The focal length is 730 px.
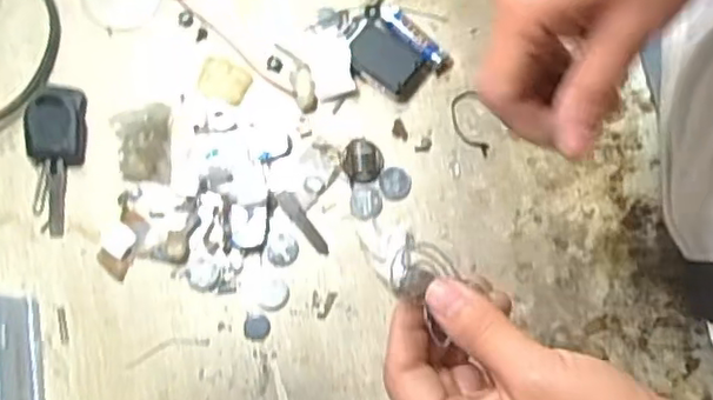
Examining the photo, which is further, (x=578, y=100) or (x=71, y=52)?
(x=71, y=52)

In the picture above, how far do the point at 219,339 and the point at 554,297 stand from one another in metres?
0.198

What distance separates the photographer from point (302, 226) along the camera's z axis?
434 millimetres

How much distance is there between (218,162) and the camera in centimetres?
43.7

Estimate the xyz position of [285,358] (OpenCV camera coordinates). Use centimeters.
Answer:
(-4.1, 9.1, 42.1)

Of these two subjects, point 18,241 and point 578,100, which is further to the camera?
point 18,241

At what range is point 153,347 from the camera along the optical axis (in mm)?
419

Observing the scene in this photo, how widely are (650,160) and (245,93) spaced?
25.2 cm

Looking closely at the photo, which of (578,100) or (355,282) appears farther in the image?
(355,282)

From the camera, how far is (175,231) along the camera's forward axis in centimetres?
42.8

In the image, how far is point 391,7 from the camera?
46.0 centimetres

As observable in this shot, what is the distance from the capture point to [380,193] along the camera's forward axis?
438mm

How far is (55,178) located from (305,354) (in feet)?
0.588

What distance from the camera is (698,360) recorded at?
1.391 ft

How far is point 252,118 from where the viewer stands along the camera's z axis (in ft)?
1.457

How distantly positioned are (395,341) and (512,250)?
7.15 inches

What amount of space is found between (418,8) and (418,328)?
256 mm

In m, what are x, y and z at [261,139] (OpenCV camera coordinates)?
(-0.057, -0.037, 0.441)

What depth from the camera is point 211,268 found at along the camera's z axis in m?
0.429

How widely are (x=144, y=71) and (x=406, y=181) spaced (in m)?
0.175

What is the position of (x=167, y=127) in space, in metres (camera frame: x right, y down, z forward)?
(-0.114, -0.044, 0.439)
